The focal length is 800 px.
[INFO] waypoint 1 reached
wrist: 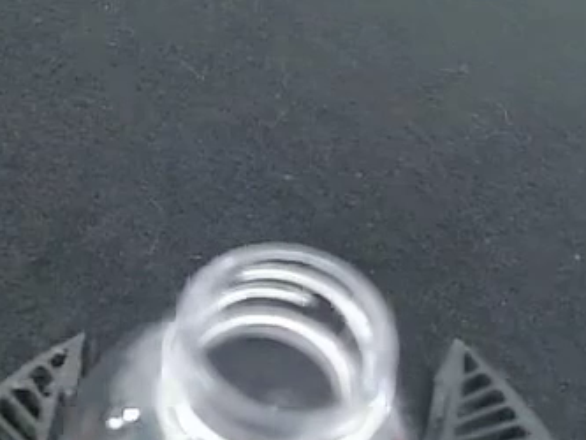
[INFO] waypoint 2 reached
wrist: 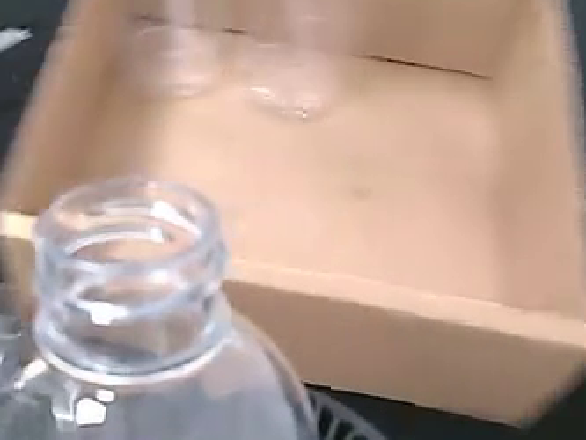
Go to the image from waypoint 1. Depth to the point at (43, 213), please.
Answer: approx. 198 mm
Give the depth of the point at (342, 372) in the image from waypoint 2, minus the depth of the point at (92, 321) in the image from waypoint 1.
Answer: 45 mm
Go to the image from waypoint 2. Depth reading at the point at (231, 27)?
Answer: approx. 313 mm
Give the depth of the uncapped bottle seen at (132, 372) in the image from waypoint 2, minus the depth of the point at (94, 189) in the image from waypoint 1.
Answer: -114 mm
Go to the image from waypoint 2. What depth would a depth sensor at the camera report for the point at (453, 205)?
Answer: approx. 278 mm
